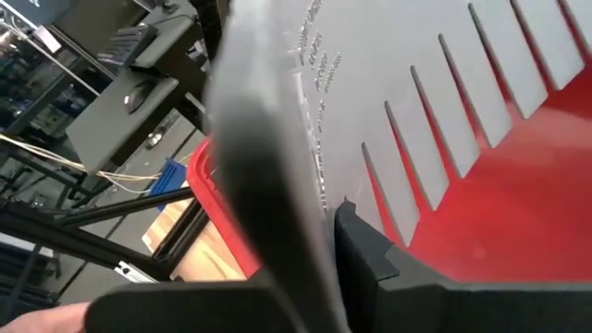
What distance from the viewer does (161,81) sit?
0.889 m

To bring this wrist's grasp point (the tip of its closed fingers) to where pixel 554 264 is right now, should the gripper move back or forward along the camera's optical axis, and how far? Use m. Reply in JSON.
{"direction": "forward", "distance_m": 0.201}

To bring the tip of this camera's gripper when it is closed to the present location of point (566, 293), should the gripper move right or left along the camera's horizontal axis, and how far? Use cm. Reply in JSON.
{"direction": "right", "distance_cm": 2.1}

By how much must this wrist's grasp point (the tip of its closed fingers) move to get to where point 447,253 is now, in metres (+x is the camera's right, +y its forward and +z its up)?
(0.164, 0.254, -0.087)

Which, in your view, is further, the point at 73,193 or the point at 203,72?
the point at 73,193

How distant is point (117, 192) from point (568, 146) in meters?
2.994

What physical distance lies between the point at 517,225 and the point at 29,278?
2.958 m

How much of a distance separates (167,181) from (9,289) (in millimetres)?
1690

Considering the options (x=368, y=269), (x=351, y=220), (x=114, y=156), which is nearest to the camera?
(x=368, y=269)

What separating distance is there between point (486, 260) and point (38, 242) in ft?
2.011

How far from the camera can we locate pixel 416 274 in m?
0.061

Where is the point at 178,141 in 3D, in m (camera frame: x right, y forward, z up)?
(-1.101, 2.662, 0.227)

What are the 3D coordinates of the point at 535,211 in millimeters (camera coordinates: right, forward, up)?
(265, 341, -51)

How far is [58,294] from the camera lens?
7.174 ft

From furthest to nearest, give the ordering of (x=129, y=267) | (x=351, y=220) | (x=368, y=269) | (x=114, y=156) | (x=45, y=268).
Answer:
(x=45, y=268), (x=114, y=156), (x=129, y=267), (x=351, y=220), (x=368, y=269)

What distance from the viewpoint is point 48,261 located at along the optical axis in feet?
8.030

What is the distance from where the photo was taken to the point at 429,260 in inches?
14.53

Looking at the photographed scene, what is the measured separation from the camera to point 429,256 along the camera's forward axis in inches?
14.61

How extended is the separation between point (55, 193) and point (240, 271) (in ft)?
10.146

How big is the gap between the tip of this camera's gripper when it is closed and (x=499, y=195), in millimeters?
349

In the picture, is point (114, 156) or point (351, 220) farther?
point (114, 156)

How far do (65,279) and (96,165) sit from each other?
212.8cm

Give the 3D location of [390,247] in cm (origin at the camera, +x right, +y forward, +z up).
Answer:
(2.1, 7.4, -2.0)

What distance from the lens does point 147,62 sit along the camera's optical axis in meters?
0.827

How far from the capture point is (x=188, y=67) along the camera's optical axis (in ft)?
2.910

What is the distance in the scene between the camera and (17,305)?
1901 millimetres

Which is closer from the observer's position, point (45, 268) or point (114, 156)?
point (114, 156)
